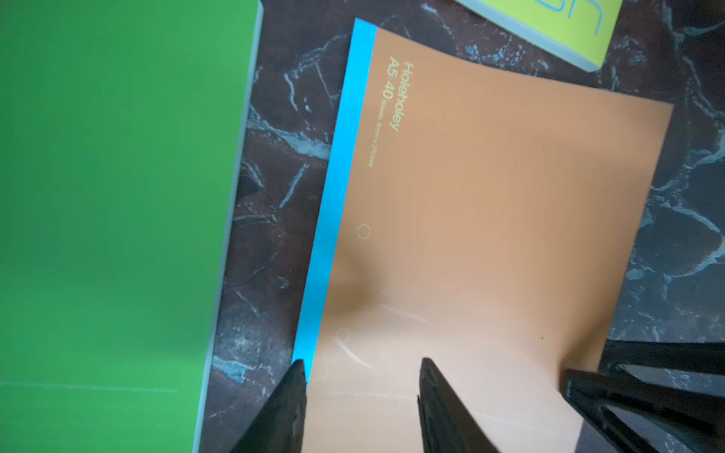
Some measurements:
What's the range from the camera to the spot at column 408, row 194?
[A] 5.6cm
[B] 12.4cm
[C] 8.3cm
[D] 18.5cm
B

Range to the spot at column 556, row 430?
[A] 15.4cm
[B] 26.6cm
A

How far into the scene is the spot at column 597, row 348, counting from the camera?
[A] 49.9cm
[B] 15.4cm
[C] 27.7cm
B

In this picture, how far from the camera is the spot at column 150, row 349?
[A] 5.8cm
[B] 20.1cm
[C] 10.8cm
C

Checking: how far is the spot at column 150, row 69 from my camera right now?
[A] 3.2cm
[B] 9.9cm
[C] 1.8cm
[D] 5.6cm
B

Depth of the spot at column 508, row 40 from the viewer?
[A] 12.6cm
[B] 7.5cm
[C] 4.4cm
A

